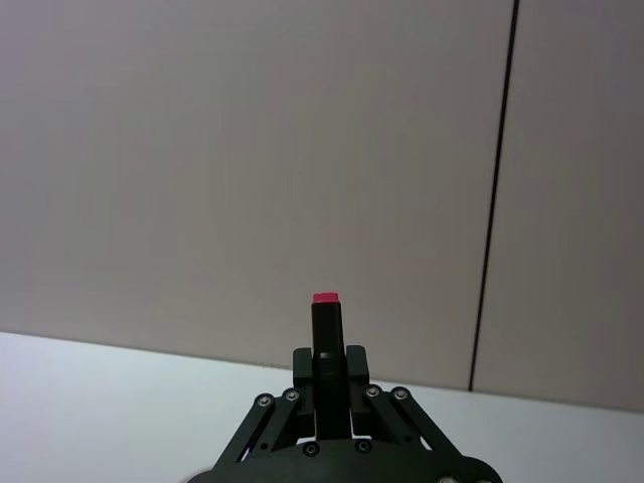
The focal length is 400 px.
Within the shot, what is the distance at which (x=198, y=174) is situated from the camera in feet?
1.295

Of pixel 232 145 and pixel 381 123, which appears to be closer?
pixel 381 123

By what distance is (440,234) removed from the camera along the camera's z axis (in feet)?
1.213

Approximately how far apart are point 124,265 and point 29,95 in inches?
7.92

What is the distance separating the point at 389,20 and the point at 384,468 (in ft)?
0.977

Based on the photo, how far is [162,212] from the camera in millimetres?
427

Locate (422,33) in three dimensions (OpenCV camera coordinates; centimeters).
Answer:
(7.6, -15.6, 29.4)

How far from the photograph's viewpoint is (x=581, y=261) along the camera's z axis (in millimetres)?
352

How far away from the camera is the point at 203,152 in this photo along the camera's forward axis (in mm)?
381

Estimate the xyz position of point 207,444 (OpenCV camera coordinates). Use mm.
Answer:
(-109, 196, 381)

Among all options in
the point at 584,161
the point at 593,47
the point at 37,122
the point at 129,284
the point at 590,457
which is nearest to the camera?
the point at 593,47

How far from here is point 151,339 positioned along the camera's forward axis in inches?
20.86

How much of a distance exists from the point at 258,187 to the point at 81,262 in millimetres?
270

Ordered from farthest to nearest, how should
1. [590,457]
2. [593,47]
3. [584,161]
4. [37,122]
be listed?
[37,122] > [590,457] > [584,161] > [593,47]

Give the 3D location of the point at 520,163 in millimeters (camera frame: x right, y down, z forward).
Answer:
(165, -65, 324)

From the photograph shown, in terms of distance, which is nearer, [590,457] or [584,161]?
[584,161]

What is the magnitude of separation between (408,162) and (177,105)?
216mm

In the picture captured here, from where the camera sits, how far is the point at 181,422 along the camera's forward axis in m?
0.404

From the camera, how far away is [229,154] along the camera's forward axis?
377mm

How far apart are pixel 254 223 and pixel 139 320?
235mm

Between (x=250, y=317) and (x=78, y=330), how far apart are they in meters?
0.272

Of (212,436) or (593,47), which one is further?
(212,436)

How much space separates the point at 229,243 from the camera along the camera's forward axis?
16.83 inches
